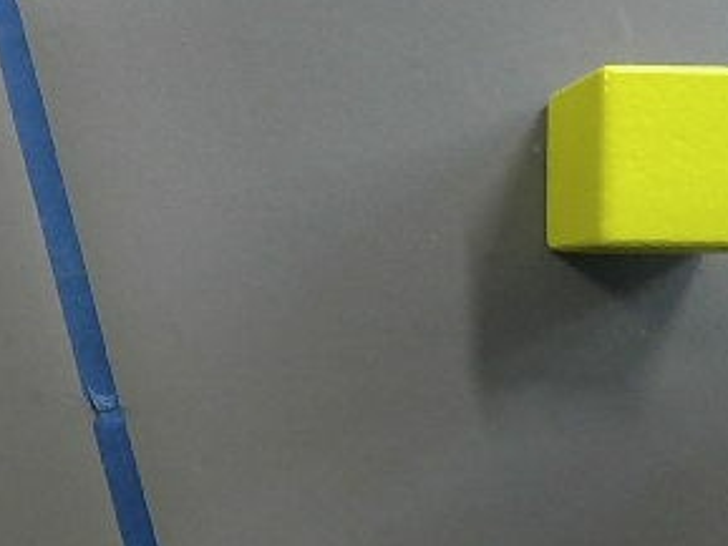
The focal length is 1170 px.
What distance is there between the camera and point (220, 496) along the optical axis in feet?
1.153

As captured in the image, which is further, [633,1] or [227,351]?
[633,1]

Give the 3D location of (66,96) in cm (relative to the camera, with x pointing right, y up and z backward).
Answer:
(-9.0, 5.4, -35.0)

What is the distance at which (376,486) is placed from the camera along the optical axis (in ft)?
1.178

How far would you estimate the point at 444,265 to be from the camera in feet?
1.200

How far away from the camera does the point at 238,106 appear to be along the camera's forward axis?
0.358m

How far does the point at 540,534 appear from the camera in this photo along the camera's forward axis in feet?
1.202

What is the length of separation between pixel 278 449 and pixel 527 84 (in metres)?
0.137

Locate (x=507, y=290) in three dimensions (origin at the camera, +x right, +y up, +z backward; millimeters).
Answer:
(44, -5, -368)

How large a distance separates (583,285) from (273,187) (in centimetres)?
10.0

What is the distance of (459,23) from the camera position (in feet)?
1.214

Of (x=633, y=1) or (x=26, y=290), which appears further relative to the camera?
(x=633, y=1)

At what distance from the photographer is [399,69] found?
1.202 feet

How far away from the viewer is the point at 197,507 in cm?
35.0

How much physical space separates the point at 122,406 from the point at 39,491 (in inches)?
1.40

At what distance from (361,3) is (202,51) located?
0.051 m

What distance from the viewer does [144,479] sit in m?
0.348

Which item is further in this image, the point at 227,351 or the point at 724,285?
the point at 724,285

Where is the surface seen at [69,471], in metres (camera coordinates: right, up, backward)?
(-0.088, -0.060, -0.344)

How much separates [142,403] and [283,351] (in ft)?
0.150

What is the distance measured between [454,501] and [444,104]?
0.122m
